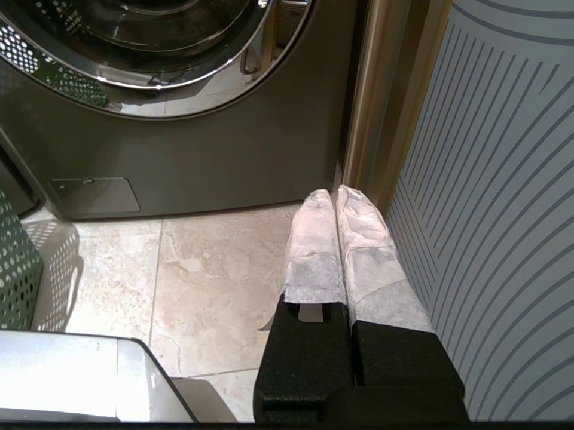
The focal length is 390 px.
Query: In this picture, how far from the camera is the striped panel located at (x=546, y=208)? (in centimeters)
Result: 19.8
Query: What's the z-distance of pixel (x=537, y=365) from the camera? (in centimeters)
Result: 21.5
Query: ok so pixel (x=362, y=141) and pixel (x=171, y=320), which one is further away from the camera in this shot
Result: pixel (x=171, y=320)
